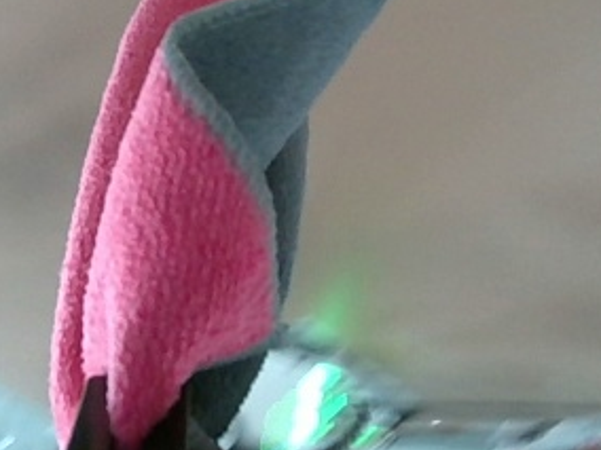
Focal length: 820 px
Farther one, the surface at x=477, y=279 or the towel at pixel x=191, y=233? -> The surface at x=477, y=279.
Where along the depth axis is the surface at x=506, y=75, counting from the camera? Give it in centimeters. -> 50.3 centimeters.
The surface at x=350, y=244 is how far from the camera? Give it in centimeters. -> 70.4 centimeters.
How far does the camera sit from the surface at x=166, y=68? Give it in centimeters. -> 15.6 centimeters.
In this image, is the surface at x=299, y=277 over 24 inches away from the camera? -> Yes.
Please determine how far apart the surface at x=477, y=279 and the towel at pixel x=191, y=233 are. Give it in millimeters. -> 575 millimeters.
